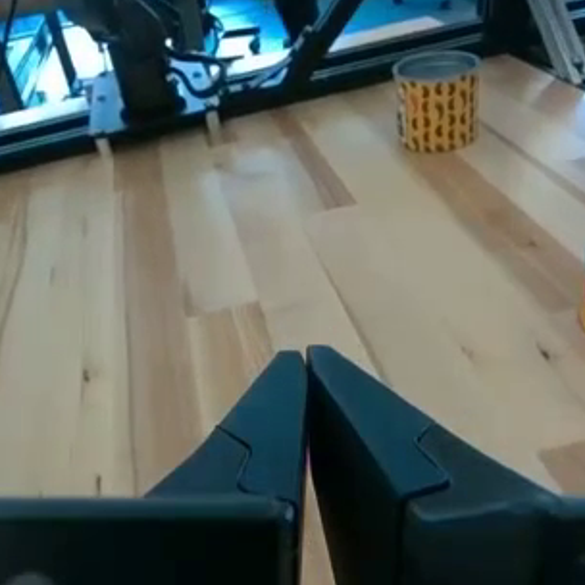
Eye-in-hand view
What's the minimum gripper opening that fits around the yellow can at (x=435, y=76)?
5.6 cm
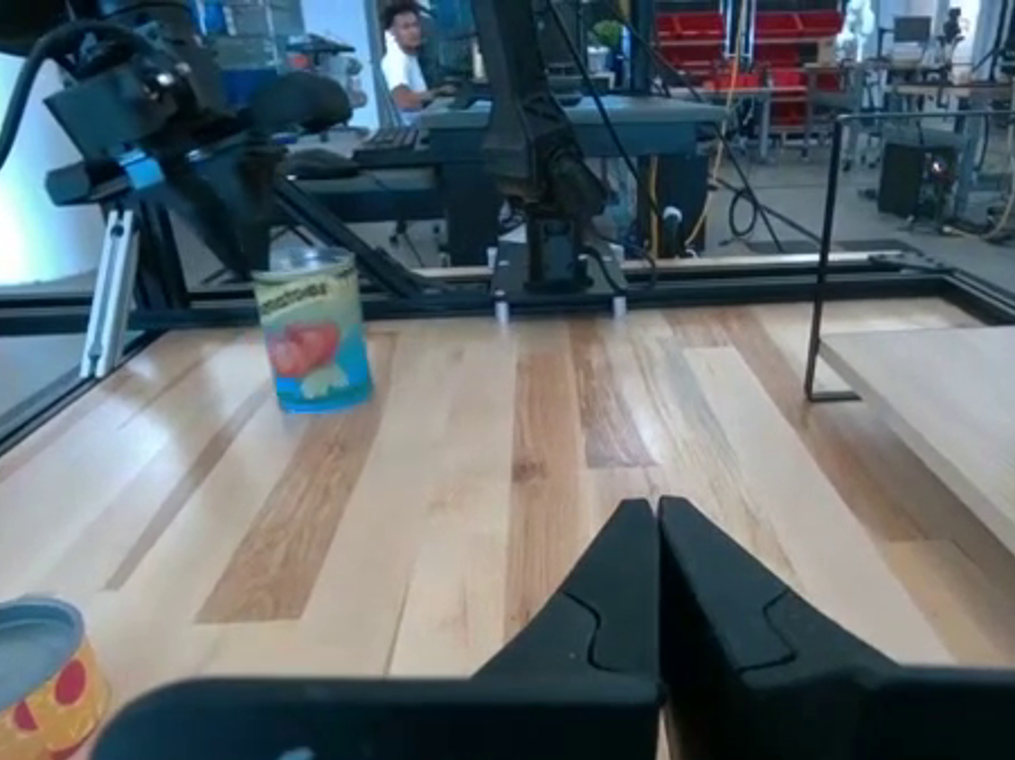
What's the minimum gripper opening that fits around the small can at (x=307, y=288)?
6.4 cm
